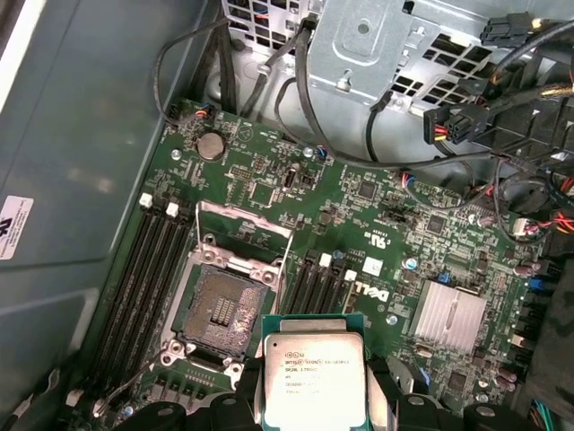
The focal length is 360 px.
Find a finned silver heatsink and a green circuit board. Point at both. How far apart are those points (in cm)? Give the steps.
Finned silver heatsink: at (447, 319), depth ≈ 25.8 cm
Green circuit board: at (353, 213), depth ≈ 27.0 cm
Offset across the image ≈ 10.2 cm
Depth offset = 27.0 - 25.8 = 1.2 cm
Distance = sqrt(offset across the image^2 + depth offset^2) = sqrt(10.2^2 + 1.2^2) = 10.3 cm
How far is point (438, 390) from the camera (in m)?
0.26
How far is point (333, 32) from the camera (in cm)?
19.2
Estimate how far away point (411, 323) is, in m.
0.26
